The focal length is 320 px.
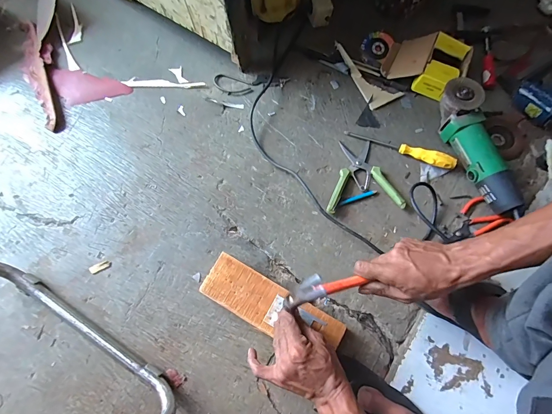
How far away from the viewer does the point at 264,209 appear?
2.012 feet

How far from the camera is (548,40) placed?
2.433 ft

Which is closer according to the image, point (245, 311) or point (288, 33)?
point (245, 311)

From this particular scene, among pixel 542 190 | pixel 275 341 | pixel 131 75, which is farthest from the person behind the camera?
pixel 131 75

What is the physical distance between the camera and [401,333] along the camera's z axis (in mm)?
548

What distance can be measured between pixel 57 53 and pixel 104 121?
219 mm

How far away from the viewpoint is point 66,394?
512 mm

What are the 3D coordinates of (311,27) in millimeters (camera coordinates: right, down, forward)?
(82, -412, 735)

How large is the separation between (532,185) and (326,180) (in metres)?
0.41

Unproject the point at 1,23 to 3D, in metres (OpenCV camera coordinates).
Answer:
(-0.640, -0.427, 0.745)

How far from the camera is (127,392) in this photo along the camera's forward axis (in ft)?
1.68

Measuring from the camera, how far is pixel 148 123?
67.4 centimetres

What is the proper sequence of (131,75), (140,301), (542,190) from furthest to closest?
1. (131,75)
2. (542,190)
3. (140,301)

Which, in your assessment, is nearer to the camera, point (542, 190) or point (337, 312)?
point (337, 312)

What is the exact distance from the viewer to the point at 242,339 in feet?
1.76

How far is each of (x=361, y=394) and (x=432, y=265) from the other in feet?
0.75

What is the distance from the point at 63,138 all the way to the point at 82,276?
296mm

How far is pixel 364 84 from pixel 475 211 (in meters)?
0.35

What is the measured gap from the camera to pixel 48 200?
0.62 m

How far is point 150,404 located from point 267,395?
18.8 cm

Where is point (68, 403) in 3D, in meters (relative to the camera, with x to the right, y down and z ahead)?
(-0.329, 0.312, 0.508)

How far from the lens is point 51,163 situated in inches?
25.43

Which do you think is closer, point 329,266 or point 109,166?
point 329,266
